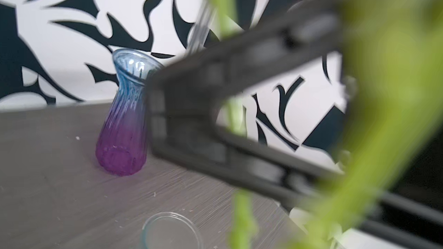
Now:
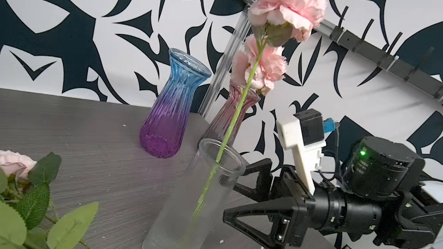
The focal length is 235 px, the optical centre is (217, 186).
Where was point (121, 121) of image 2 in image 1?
[73, 132]
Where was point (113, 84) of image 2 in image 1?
[59, 82]
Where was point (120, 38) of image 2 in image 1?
[55, 25]
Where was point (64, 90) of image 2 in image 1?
out of view
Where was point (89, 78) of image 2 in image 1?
[26, 81]
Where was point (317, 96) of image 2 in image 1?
[302, 80]
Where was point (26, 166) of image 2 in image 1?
out of view
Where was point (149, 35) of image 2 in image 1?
[94, 16]
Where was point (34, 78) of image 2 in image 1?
out of view
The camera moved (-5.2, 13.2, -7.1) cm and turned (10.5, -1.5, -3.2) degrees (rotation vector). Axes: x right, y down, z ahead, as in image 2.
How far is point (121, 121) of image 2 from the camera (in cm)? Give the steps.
Match in image 1: (73, 132)
Lens distortion: small
Corrected for the turn = (73, 132) rotated by (-10.5, 1.5, 3.2) degrees = (87, 169)
Disparity in y = 169 - 121 = 48 px
Pixels from centre = 169 - 186 = -17 px
Depth = (focal length * move down - pixels from centre * move ahead) / disparity = (235 * 13.2 - (-17) * (-7.1)) / 48 = (3102 - 120.7) / 48 = 2981.3 / 48 = 62.1 cm
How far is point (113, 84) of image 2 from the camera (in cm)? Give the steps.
Match in image 1: (59, 82)
Lens distortion: small, but non-square pixels can throw off triangulation
Depth by eye ~ 69.1 cm
